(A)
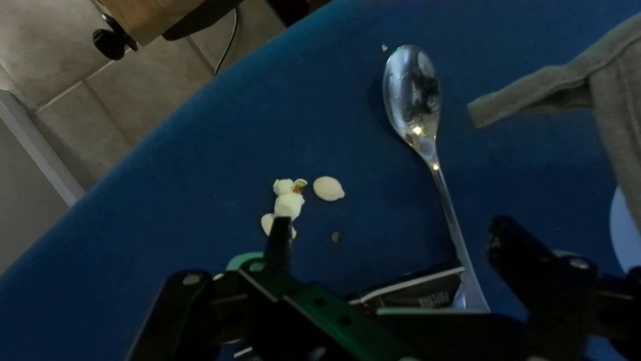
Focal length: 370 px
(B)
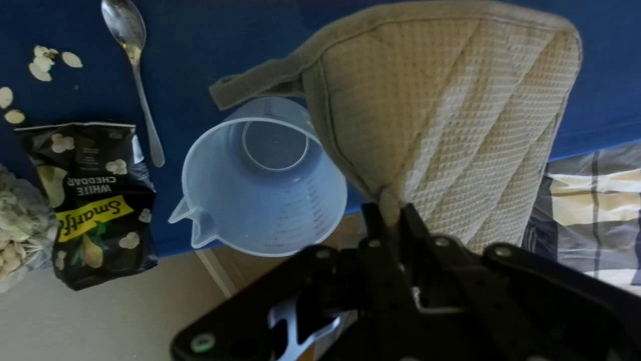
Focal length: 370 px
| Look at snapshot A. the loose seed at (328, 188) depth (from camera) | 20.5 cm |
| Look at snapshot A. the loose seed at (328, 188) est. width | 1.5 cm |
